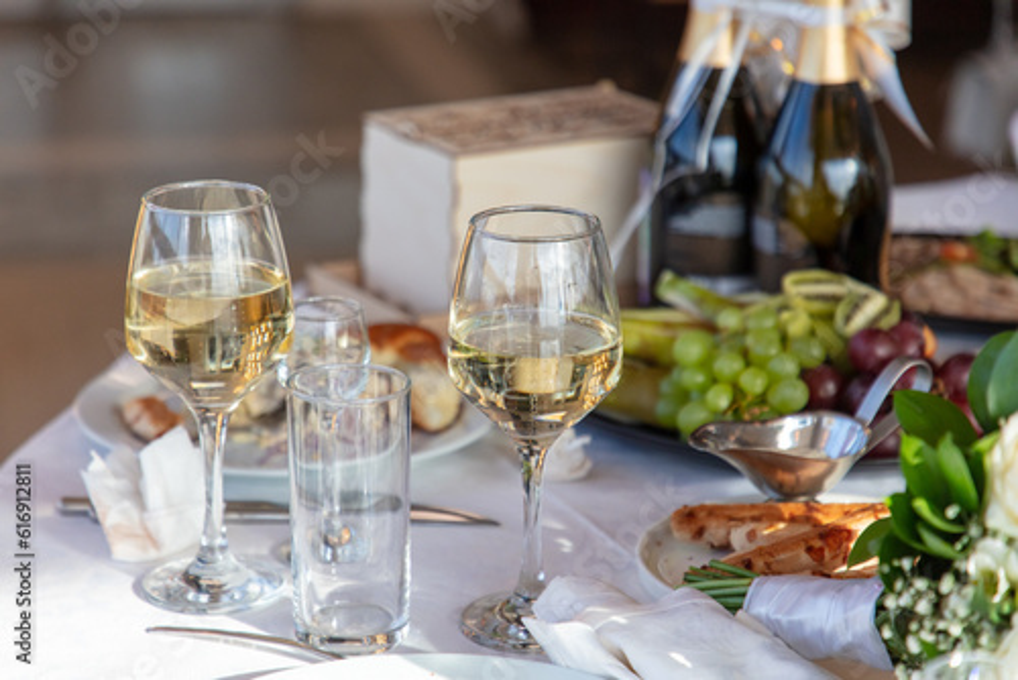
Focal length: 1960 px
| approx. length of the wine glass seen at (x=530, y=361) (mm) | 199 |
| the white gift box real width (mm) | 221 |
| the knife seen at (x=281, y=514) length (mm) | 230 |
